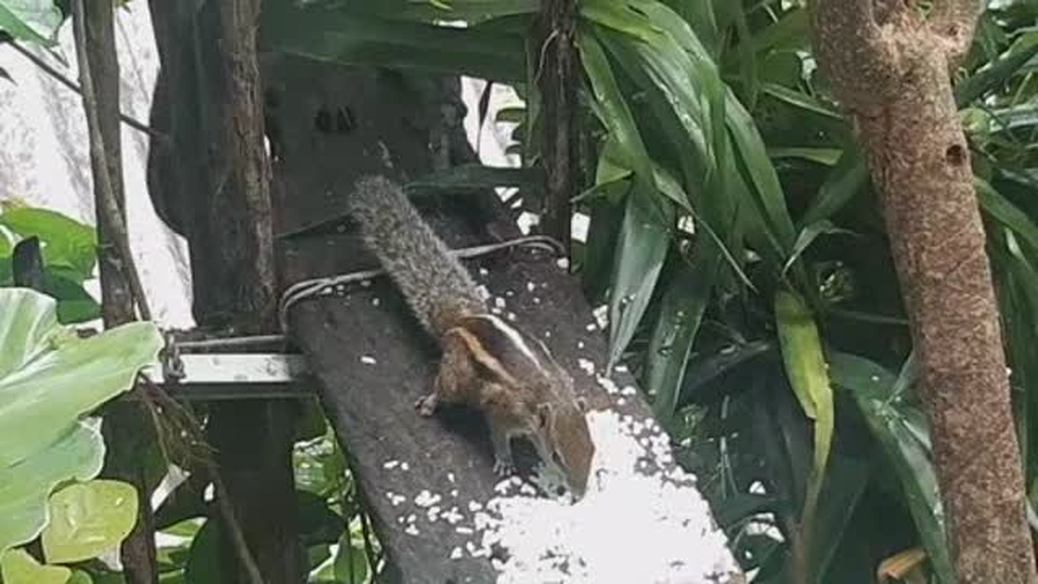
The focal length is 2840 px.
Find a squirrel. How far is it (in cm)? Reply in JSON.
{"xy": [474, 339], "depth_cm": 197.3}
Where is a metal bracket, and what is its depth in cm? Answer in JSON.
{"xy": [237, 377], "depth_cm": 200.7}
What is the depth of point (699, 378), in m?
2.092
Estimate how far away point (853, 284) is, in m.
2.145
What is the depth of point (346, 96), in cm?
218.6
